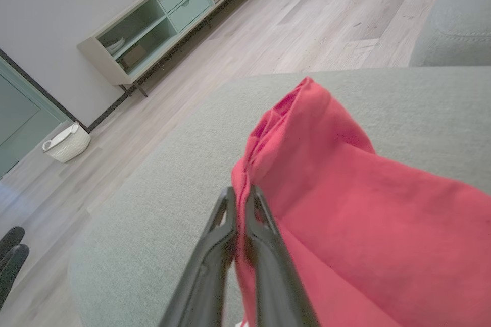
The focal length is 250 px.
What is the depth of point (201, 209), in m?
0.296
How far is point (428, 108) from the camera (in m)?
0.238
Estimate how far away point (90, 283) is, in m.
0.337
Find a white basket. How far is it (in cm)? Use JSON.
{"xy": [66, 144], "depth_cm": 176.8}
